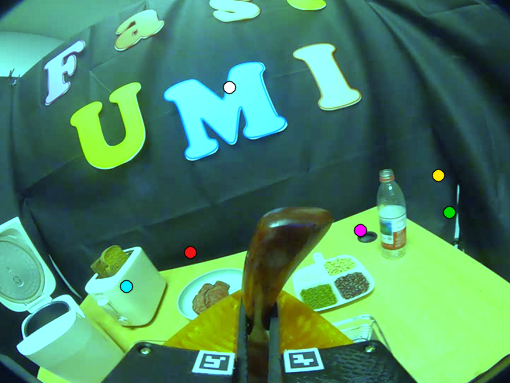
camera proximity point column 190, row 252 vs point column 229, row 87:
point column 229, row 87
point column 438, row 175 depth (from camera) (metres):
0.61
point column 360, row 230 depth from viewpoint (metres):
0.59
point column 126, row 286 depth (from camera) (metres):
0.43
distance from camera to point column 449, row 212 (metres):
0.59
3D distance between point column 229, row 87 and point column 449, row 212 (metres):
0.93
